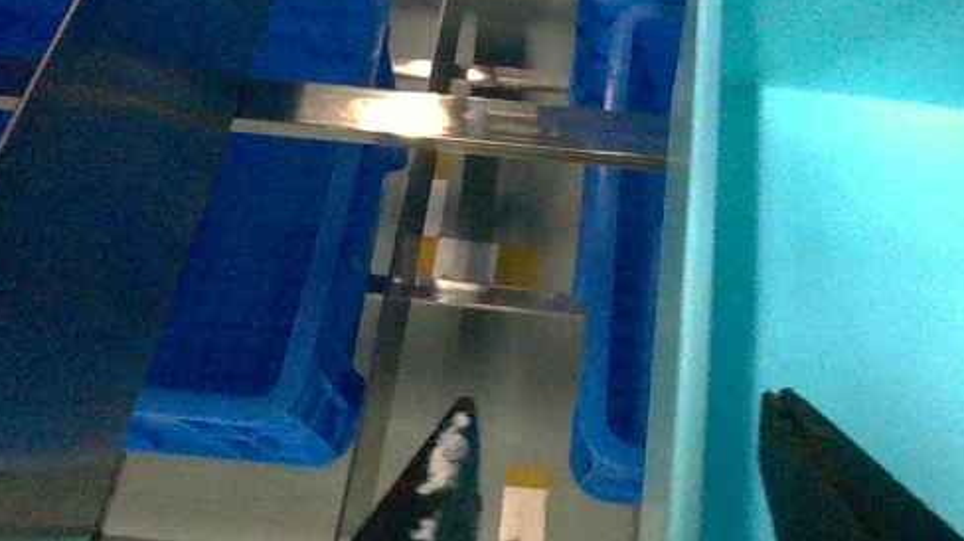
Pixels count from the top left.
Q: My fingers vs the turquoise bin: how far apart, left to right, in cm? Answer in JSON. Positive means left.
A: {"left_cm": -9.9}
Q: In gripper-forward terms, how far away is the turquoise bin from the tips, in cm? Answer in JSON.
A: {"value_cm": 13.3}
